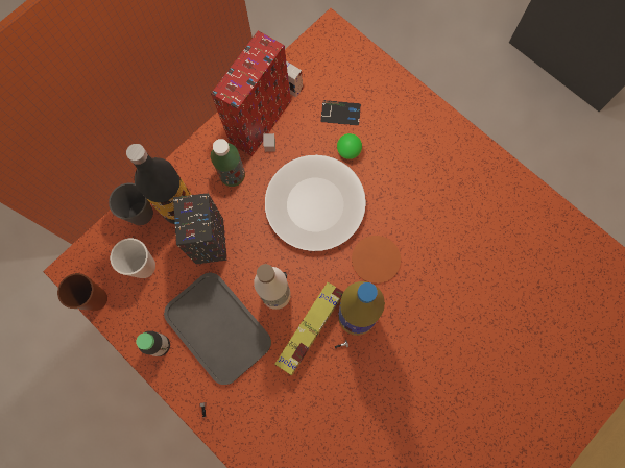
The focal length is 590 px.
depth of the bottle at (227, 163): 115.9 centimeters
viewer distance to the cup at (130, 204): 125.1 centimeters
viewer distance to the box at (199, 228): 107.2 centimeters
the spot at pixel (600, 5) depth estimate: 183.9 centimeters
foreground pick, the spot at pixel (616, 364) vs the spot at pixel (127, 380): the spot at pixel (616, 364)
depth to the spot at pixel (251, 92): 108.8 centimeters
